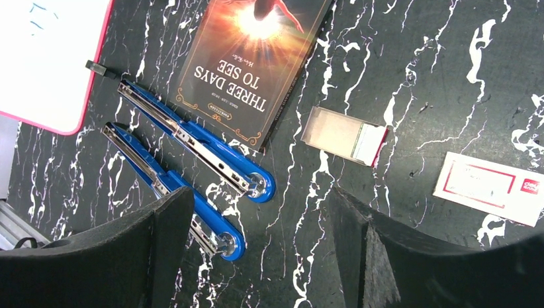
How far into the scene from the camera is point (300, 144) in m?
0.309

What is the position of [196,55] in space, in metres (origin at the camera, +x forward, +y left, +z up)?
(0.361, 0.094, 0.123)

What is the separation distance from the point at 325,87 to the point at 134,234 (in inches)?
9.91

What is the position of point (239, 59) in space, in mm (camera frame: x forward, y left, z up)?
(340, 38, 111)

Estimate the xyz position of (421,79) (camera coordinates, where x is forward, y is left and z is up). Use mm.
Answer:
(256, -134, 67)

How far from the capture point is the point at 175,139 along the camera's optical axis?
36.4 cm

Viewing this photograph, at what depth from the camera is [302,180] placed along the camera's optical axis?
1.003 ft

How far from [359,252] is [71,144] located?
590mm

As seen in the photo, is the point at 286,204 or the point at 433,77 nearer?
the point at 433,77

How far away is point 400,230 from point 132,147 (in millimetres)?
401

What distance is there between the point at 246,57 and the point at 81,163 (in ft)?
1.236

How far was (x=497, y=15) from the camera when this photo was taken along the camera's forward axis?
0.231 meters

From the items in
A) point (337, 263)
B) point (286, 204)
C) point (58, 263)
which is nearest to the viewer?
point (58, 263)

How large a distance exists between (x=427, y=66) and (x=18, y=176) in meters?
0.798

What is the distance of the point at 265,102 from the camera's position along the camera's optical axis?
32.3 centimetres

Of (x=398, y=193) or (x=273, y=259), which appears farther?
(x=273, y=259)

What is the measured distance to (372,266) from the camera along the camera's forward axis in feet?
0.276

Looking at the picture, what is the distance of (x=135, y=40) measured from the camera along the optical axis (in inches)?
17.84

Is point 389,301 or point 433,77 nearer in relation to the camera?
point 389,301

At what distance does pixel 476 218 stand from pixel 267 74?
9.49 inches

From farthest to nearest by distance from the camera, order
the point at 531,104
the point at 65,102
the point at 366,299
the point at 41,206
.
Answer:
the point at 41,206 > the point at 65,102 > the point at 531,104 > the point at 366,299

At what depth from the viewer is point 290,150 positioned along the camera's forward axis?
0.315m

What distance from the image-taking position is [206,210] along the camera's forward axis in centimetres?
35.5
